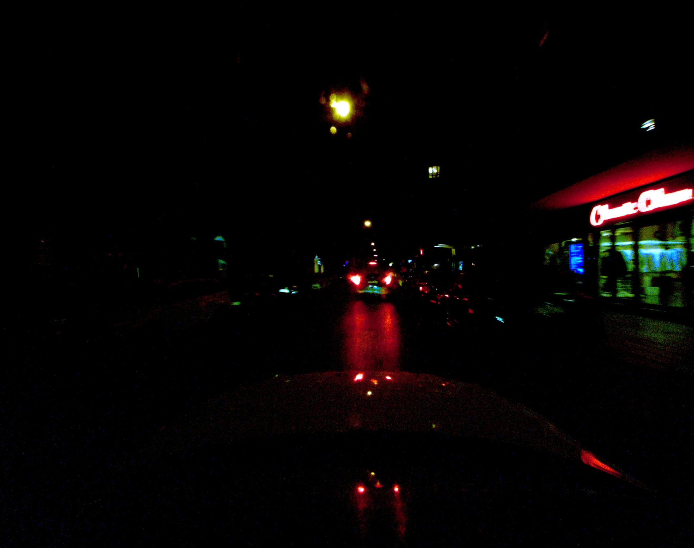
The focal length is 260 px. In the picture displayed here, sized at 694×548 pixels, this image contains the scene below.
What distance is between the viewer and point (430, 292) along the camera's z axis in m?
8.88

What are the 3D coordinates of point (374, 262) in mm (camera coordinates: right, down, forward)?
(1454, -551, 13578)

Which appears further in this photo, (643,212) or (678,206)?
(643,212)

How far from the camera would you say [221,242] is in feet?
48.1

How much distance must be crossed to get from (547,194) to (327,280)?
18099 millimetres

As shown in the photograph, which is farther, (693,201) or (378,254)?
(378,254)

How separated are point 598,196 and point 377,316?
310 inches

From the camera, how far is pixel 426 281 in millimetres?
8918

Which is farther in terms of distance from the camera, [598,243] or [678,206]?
[598,243]

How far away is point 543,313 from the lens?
400 cm

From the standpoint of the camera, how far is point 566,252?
1020 centimetres

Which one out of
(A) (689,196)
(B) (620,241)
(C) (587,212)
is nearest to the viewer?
(A) (689,196)

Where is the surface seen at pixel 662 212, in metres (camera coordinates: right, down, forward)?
(8.02, -1.53, 6.48)

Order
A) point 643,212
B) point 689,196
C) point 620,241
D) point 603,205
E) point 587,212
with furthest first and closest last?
point 620,241 → point 587,212 → point 603,205 → point 643,212 → point 689,196

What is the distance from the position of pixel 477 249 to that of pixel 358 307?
12.5 m

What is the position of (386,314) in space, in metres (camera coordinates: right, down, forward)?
(1.33, 1.36, 8.81)

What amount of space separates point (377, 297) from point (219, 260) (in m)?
10.2

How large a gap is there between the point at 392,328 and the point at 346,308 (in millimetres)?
3473

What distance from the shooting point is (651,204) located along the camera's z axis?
21.2 feet

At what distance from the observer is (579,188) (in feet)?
24.0

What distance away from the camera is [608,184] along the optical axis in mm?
6929

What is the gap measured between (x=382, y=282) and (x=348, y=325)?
6.47 metres

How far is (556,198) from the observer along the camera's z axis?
8352mm
